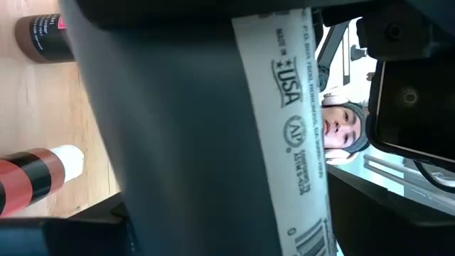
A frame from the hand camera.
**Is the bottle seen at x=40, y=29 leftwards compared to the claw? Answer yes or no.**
yes

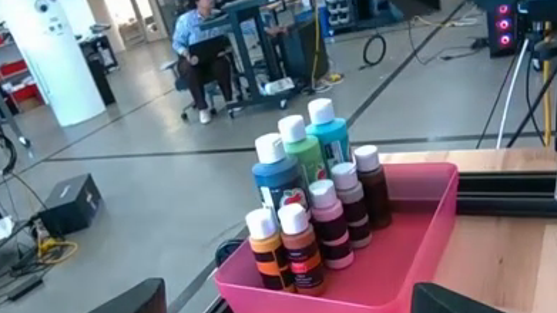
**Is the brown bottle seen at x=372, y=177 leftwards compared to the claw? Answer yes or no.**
no

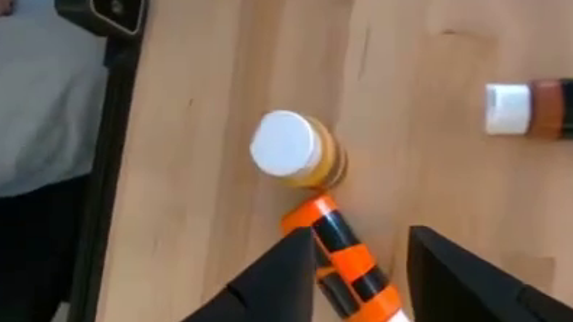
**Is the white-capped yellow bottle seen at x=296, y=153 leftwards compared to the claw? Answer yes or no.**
yes

